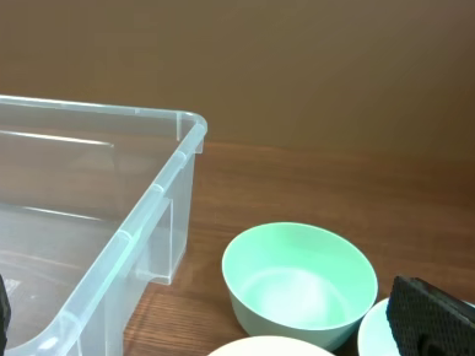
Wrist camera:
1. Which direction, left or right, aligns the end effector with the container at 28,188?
left
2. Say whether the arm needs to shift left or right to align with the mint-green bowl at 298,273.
right
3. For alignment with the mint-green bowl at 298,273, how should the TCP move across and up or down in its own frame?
right: 3.2 inches / down: 7.2 inches
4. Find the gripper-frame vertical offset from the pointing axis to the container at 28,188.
down: 6.1 inches
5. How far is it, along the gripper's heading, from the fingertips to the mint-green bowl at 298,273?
approx. 8.4 inches
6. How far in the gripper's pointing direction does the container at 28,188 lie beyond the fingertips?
approx. 12.4 inches
